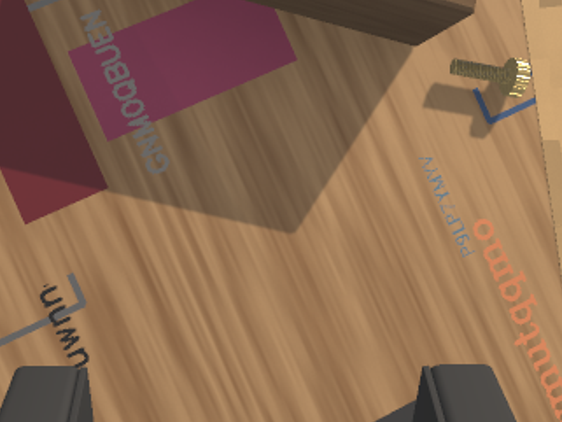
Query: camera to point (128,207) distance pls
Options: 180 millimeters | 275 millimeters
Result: 275 millimeters
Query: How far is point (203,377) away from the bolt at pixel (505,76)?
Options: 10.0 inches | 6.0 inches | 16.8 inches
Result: 6.0 inches
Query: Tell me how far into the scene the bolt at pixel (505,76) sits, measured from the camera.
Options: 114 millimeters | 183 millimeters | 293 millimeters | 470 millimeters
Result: 293 millimeters
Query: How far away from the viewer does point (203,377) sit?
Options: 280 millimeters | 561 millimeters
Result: 280 millimeters
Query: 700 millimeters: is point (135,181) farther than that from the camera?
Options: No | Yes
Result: No
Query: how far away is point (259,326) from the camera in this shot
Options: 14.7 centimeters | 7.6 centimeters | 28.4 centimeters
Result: 28.4 centimeters
